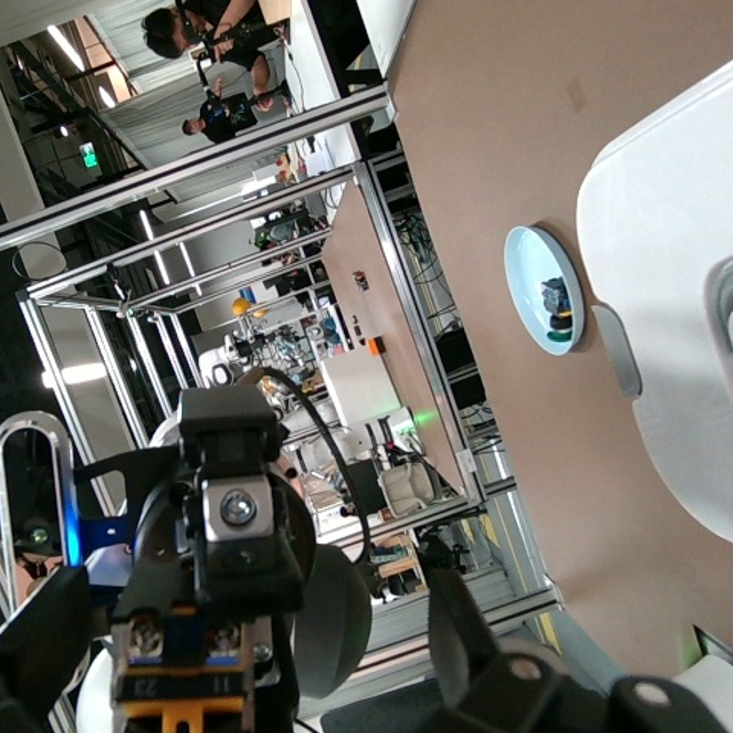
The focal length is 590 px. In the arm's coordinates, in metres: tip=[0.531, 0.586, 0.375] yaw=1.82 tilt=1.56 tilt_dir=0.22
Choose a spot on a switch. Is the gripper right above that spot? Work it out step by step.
Switch: pixel (187, 672)
Spot straight below the gripper: (264, 583)
Offset right in the picture ≈ 0.015 m, ignoring height (the point only appears left of the landing spot because of the viewpoint)
Offset up in the picture ≈ 0.005 m, ignoring height (the point only appears below the landing spot because of the viewpoint)
Picture right, in the arm's axes = (cos(yaw), sin(yaw)) = (cos(1.82), sin(1.82)) = (-0.247, 0.969)
Picture up, in the arm's axes = (-sin(yaw), cos(yaw)) = (-0.969, -0.247)
Move = offset right × picture right + offset up × picture up = 0.015 × (-0.247, 0.969) + 0.005 × (-0.969, -0.247) = (-0.009, 0.013) m
Goal = tip + move = (0.531, 0.586) + (-0.009, 0.013) = (0.522, 0.599) m
Distance to move = √((-0.009)² + 0.013²) = 0.016 m
Lined up (within 0.02 m)? 0.016 < 0.02, so yes
